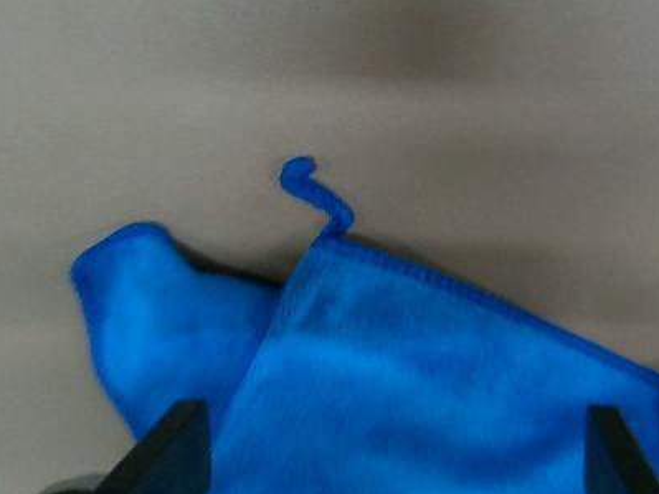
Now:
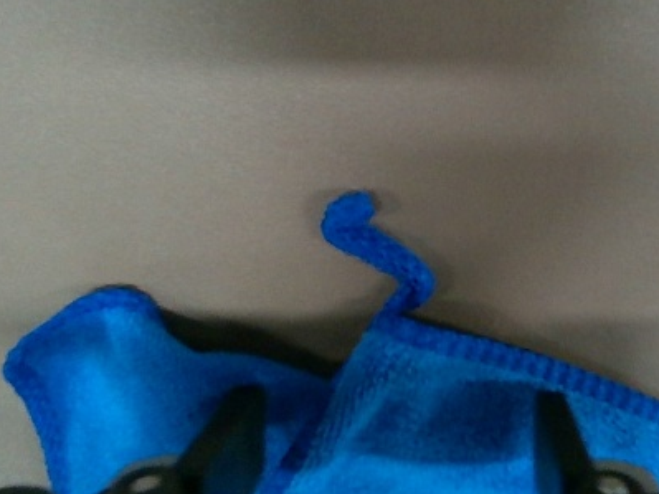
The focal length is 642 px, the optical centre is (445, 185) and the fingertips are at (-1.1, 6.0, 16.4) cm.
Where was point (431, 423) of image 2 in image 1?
[351, 311]
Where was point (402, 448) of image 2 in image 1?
[331, 330]
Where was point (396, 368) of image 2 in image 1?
[326, 267]
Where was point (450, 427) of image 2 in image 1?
[363, 313]
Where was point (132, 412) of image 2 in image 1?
[153, 304]
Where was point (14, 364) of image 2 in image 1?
[74, 271]
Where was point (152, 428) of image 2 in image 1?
[166, 316]
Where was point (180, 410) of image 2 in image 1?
[185, 303]
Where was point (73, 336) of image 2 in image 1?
[112, 255]
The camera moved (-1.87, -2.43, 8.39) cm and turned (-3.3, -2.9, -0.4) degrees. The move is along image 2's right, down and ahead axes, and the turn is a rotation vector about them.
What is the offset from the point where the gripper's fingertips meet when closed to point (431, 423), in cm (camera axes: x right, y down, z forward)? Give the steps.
In image 1: (351, 311)
Lens distortion: small
Without the rotation = (351, 311) rotated by (3.3, 2.9, 0.4) degrees = (384, 272)
Disparity in y = 272 − 423 = -151 px
Pixels from centre = 272 − 185 = 87 px
Depth = (focal length × move down − pixels from centre × move ahead) / disparity = (642 × (-2.43) − 87 × 8.39) / (-151) = (-1560.06 − 729.93) / (-151) = -2289.99 / (-151) = 15.2 cm
Right of the camera = (x − centre x) × depth / focal length = (431 − 445) × 15.2 / 642 = -0.3 cm
Down from the camera = (y − centre y) × depth / focal length = (423 − 185) × 15.2 / 642 = 5.6 cm
Offset = (right, down, depth) − fingertips = (-0.3, 5.6, 15.2) − (-1.1, 6.0, 16.4) = (0.8, -0.4, -1.2) cm
Between the fingers? yes
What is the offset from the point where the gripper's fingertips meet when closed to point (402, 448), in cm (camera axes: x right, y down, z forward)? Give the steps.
In image 1: (331, 330)
Lens distortion: small
Without the rotation = (331, 330) rotated by (3.3, 2.9, 0.4) degrees = (364, 290)
Disparity in y = 290 − 448 = -158 px
Pixels from centre = 290 − 185 = 105 px
Depth = (focal length × move down − pixels from centre × move ahead) / disparity = (642 × (-2.43) − 105 × 8.39) / (-158) = (-1560.06 − 880.95) / (-158) = -2441.01 / (-158) = 15.4 cm
Right of the camera = (x − centre x) × depth / focal length = (402 − 445) × 15.4 / 642 = -1.0 cm
Down from the camera = (y − centre y) × depth / focal length = (448 − 185) × 15.4 / 642 = 6.3 cm
Offset = (right, down, depth) − fingertips = (-1.0, 6.3, 15.4) − (-1.1, 6.0, 16.4) = (0.1, 0.3, -1.0) cm
Between the fingers? yes
